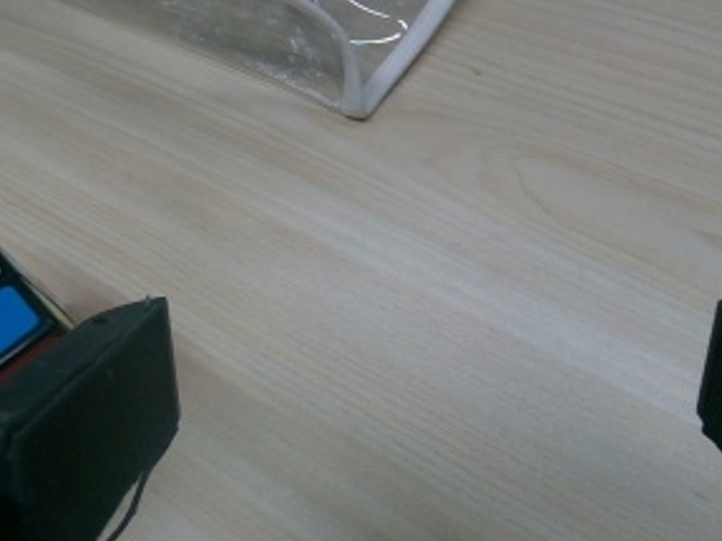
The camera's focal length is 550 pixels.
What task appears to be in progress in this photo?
The gripper appears to be held open over a surface, but the specific task cannot be determined.
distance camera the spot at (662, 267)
About 6.9 inches.
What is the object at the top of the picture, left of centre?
A clear plastic pouch with pale edging
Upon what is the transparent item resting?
The transparent item is resting on a light wood-grain surface.
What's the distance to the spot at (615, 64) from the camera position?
About 9.2 inches.
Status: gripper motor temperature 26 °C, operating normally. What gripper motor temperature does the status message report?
The status message reports a gripper motor temperature of 26 °C.
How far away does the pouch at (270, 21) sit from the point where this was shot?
About 10.5 inches.
